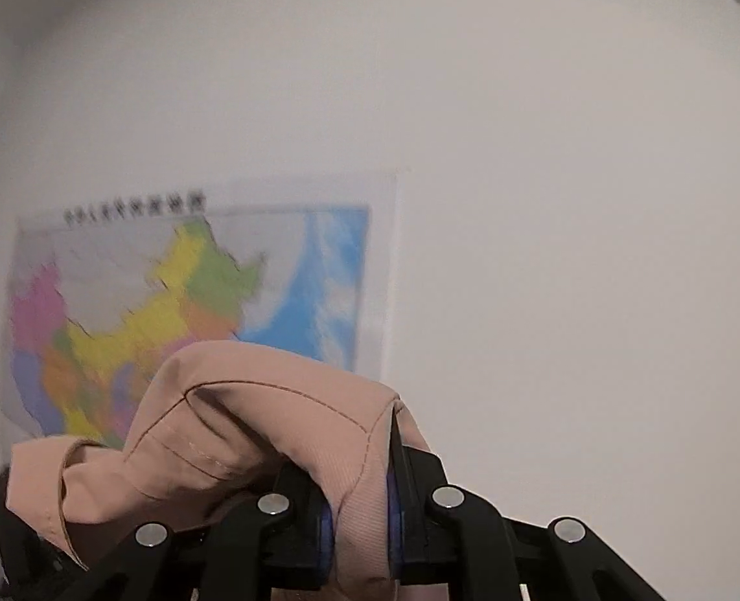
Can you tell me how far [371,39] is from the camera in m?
0.556

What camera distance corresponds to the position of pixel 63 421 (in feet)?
2.055

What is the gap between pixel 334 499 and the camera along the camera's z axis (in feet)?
0.246

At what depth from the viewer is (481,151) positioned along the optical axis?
0.490 meters

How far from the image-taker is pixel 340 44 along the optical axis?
0.569 metres

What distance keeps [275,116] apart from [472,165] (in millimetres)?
316

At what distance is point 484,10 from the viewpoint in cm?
52.0

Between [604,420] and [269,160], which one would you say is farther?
[269,160]

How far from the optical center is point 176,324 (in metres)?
0.568

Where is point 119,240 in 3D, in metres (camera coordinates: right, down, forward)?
(-0.463, -0.119, 0.633)

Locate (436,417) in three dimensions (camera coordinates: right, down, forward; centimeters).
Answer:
(8.0, 13.9, 45.9)

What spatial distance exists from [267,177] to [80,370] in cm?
52.6

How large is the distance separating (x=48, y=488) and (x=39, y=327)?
0.874 m

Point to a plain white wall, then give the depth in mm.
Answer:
(579, 293), 437 mm

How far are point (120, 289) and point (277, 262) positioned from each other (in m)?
0.327

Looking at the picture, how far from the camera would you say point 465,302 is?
47.0 centimetres

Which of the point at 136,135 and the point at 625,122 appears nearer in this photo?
the point at 625,122
